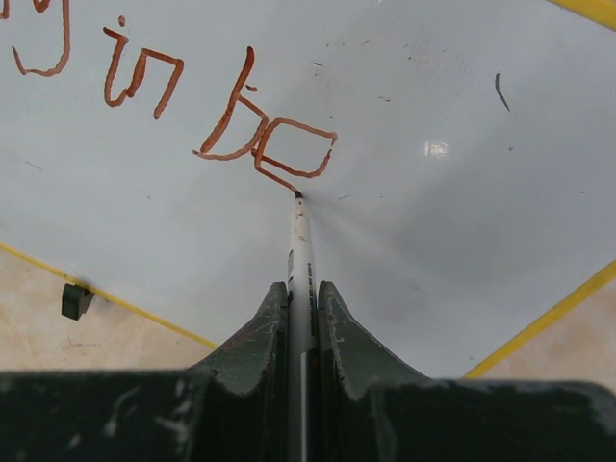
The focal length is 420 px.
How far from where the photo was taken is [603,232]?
0.495ft

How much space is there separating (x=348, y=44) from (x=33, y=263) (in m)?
0.30

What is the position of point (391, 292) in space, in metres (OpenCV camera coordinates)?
(0.042, 0.031, 0.208)

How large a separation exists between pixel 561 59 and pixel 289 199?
0.12 metres

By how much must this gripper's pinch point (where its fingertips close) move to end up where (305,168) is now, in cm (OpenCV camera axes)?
(-0.1, -4.8, 2.9)

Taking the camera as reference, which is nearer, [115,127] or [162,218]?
[115,127]

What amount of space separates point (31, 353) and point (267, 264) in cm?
24.9

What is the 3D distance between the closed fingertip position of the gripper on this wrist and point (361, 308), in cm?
8.2

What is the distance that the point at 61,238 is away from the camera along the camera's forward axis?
279 millimetres

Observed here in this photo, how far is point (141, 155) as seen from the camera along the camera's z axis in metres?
0.20

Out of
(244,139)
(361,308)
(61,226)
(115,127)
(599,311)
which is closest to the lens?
(244,139)

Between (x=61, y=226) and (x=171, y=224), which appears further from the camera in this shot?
(x=61, y=226)

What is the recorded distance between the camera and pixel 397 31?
13.2 centimetres

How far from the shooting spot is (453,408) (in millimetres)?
33

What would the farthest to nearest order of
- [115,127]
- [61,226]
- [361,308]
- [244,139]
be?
[61,226] → [361,308] → [115,127] → [244,139]

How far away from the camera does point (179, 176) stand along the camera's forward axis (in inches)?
8.08

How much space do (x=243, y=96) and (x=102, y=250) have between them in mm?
166

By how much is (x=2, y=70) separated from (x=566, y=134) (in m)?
0.24

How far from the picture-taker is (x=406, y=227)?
17.9 centimetres

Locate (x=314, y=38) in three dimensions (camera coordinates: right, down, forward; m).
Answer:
(0.002, -0.066, 0.142)

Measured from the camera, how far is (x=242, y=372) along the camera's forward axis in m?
0.07

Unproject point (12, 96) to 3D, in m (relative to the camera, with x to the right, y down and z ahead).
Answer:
(-0.147, -0.067, 0.209)

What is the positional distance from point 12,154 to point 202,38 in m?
0.16

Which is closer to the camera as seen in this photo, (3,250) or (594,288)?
(594,288)

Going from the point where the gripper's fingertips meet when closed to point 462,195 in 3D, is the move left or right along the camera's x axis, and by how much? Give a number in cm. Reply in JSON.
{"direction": "right", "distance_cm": 6.0}

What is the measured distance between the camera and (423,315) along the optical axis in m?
0.21

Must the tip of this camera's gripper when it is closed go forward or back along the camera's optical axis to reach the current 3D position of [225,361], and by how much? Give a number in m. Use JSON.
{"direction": "back", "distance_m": 0.069}
